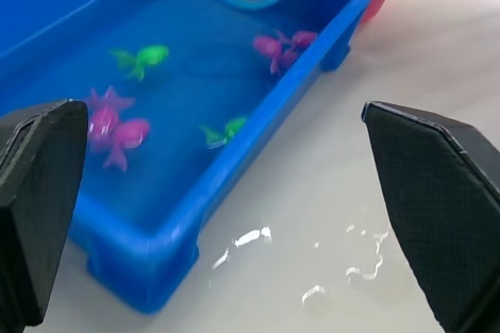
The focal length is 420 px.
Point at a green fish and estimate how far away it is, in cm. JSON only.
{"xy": [151, 55], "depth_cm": 29.4}
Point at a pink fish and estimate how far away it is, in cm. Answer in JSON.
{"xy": [130, 133], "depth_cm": 25.4}
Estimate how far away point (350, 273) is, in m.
0.24
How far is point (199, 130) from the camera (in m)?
0.27
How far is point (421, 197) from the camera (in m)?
0.07
